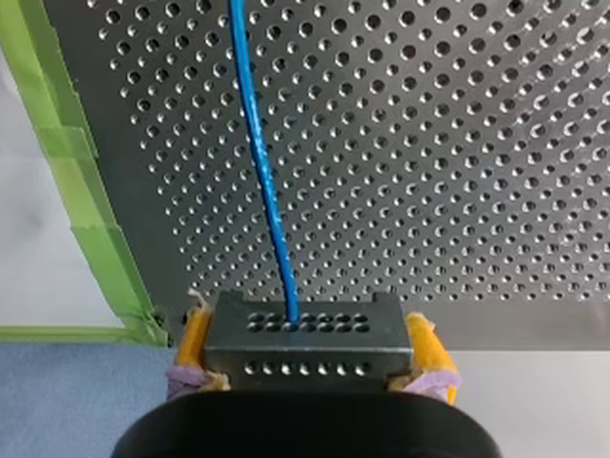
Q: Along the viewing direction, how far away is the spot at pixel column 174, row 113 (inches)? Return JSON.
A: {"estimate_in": 15.8}
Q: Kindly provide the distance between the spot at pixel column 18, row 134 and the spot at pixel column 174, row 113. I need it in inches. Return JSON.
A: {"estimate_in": 5.0}
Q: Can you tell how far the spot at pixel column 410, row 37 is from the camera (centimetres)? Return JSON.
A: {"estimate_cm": 34.8}
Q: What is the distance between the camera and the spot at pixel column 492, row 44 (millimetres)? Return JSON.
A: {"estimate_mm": 345}
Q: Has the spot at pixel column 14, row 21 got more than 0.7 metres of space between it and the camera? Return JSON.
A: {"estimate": false}
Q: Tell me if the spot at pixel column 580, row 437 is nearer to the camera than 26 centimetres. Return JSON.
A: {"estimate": false}
